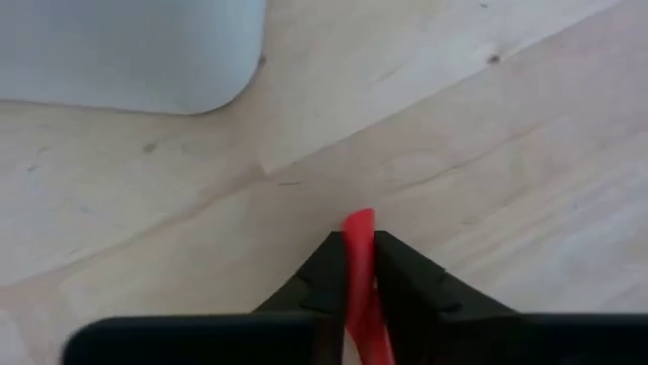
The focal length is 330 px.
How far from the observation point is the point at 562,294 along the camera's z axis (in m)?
0.11

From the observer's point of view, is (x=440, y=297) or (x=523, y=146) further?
(x=523, y=146)

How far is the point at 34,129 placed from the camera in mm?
100

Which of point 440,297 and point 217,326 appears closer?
point 217,326

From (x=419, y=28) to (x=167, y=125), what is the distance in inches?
3.48

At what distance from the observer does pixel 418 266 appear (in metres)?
0.08

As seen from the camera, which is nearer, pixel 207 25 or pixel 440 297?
pixel 440 297

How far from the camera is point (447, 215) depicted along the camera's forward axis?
0.354ft

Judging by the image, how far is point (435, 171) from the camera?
10.8 cm

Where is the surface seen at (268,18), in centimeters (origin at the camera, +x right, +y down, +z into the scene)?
(-1.9, -5.4, 10.6)

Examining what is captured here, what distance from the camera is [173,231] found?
102mm

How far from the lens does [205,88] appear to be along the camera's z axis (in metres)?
0.10

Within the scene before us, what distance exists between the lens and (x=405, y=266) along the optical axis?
0.256 ft

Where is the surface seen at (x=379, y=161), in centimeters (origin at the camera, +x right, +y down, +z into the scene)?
(1.7, -0.8, 10.7)

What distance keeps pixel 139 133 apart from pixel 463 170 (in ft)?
0.35

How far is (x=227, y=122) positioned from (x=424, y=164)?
2.58 inches

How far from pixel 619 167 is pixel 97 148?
0.570ft

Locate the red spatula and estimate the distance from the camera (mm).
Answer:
(356, 252), 96 mm
